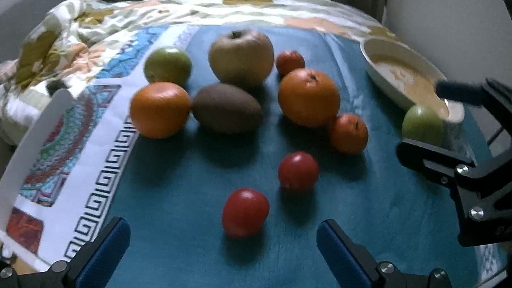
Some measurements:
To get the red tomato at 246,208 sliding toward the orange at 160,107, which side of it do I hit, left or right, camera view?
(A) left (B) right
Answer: B
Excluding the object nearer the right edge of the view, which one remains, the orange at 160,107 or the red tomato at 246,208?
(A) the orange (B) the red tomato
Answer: A
